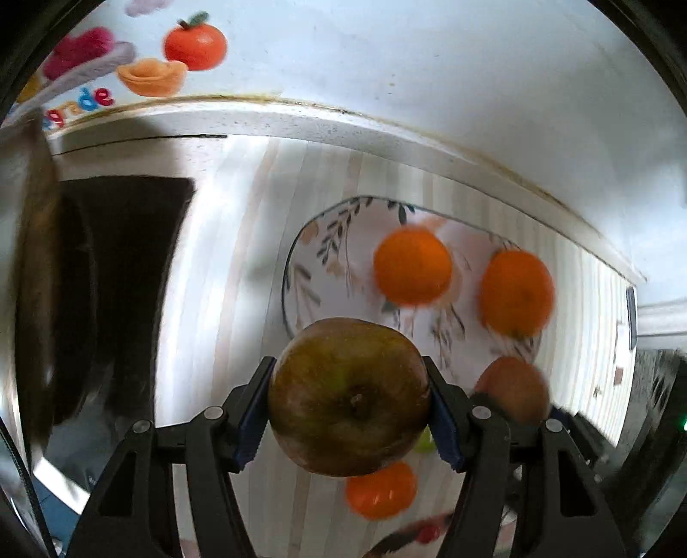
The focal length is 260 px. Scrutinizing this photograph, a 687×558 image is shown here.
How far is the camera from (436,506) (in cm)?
22.2

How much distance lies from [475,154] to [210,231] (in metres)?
0.28

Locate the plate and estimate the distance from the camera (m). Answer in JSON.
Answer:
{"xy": [326, 240], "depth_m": 0.215}

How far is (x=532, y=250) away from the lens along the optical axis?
0.28 m

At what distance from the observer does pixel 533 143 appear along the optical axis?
178 mm

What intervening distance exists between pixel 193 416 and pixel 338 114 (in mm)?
306

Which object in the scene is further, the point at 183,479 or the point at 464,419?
the point at 183,479

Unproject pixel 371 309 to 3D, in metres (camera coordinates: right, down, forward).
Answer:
(0.022, 0.016, 0.224)

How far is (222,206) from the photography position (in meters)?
0.21

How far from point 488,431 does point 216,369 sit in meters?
0.21

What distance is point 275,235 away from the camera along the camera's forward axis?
0.22m

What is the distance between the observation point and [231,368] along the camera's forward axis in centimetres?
20.3

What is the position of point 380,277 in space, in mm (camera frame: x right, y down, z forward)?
(27, -11, 198)

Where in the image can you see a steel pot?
(30, 274)

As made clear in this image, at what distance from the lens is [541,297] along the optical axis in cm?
17.9

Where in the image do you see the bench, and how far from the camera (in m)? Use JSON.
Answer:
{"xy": [241, 240], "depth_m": 0.215}

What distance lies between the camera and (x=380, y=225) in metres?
0.23

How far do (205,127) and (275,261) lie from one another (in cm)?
16.9

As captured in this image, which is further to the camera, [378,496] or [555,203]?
[555,203]

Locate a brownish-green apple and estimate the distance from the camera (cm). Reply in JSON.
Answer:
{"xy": [349, 396], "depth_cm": 7.9}

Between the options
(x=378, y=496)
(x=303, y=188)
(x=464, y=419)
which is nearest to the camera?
(x=464, y=419)
